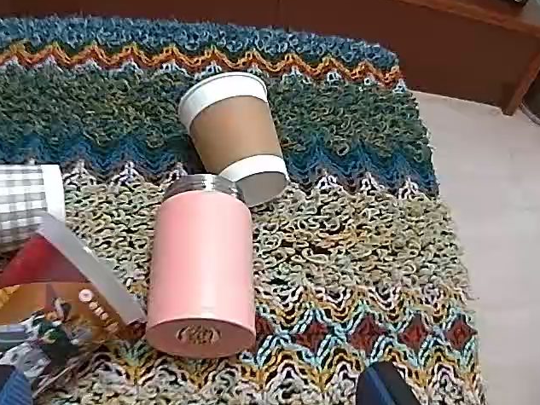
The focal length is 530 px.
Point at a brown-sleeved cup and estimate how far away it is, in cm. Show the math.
Location: (228, 116)
Endpoints: (197, 150), (276, 130)
Apparent size = sqrt((276 - 197)^2 + (150 - 130)^2) = 81 px
Actual size: about 5.8 cm
Distance = focal length * actual size / apparent size = 530 * 5.8 / 81 = 38.0 cm
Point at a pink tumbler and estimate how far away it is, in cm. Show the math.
Location: (204, 231)
Endpoints: (200, 174), (200, 357)
Apparent size = 357 - 174 = 183 px
Actual size: about 11.5 cm
Distance = focal length * actual size / apparent size = 530 * 11.5 / 183 = 33.3 cm
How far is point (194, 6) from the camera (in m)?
1.263
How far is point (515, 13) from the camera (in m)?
1.226
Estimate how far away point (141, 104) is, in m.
0.447
